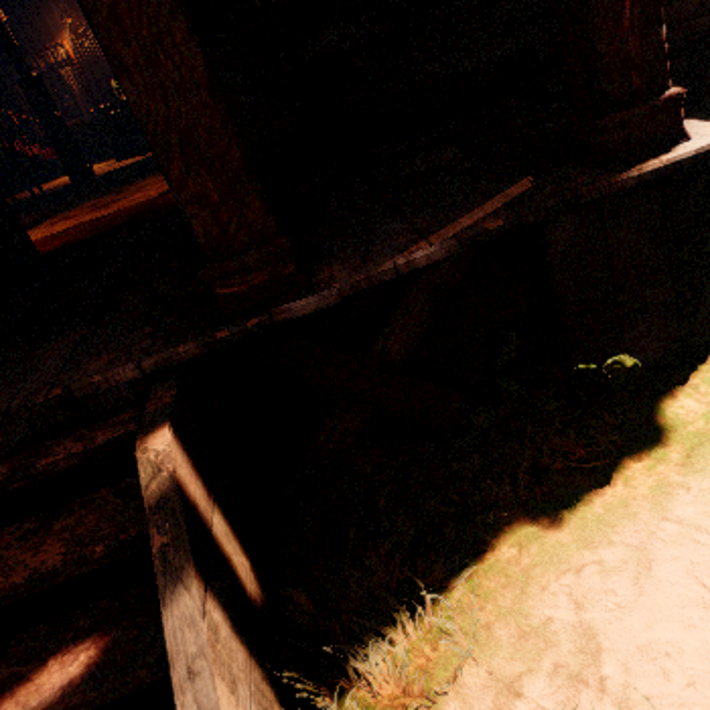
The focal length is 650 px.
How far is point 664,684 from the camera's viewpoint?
1.68 m

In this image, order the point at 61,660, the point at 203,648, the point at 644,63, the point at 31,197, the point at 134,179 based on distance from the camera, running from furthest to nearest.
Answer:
the point at 31,197 → the point at 134,179 → the point at 644,63 → the point at 61,660 → the point at 203,648

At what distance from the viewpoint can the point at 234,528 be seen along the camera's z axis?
2.29 m

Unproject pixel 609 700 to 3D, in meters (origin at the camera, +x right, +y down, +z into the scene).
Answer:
(0.71, 0.96, 1.72)

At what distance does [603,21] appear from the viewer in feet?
7.73

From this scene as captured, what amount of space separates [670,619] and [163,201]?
542 centimetres

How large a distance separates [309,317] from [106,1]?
1282 millimetres

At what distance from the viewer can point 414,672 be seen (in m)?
2.03

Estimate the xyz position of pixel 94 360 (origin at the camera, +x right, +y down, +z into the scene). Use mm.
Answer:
(-982, 23, 2616)

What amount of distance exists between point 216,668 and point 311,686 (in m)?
0.46

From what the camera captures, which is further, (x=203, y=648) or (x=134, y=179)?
(x=134, y=179)

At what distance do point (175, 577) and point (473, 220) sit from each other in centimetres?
166

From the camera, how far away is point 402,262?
2432 mm

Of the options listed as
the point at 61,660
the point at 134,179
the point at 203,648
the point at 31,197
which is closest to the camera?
the point at 203,648

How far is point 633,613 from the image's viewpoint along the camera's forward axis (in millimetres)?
1919

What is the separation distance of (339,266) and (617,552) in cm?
148

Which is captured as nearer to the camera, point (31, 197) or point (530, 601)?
point (530, 601)

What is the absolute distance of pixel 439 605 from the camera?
220cm

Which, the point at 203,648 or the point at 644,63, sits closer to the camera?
the point at 203,648

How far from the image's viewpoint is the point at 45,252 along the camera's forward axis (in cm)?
567

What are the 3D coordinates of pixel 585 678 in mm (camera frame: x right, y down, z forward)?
(673, 939, 1799)

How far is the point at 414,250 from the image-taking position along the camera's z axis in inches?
96.8

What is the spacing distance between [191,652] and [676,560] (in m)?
1.51
